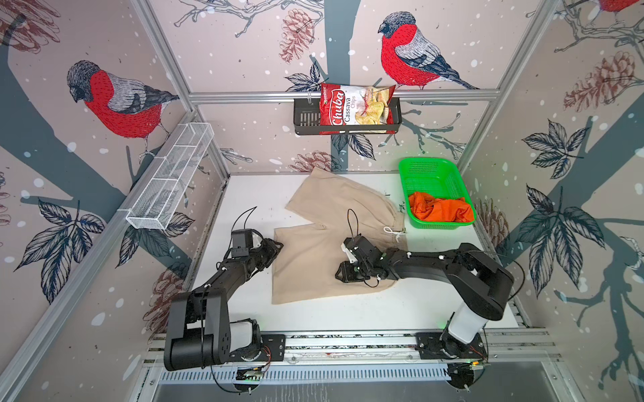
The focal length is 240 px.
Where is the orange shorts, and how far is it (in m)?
(424, 206), 0.969 m
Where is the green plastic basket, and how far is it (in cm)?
(438, 178), 119.4 cm
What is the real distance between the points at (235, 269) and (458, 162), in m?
1.127
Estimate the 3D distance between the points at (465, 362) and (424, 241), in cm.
41.0
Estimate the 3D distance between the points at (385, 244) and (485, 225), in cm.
48.5
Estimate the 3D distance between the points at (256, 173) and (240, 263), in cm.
72.3
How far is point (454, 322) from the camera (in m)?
0.609
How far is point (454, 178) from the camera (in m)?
1.110
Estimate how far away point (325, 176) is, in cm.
123.1
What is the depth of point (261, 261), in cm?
78.2
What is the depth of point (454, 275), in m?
0.467
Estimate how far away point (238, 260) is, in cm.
66.9
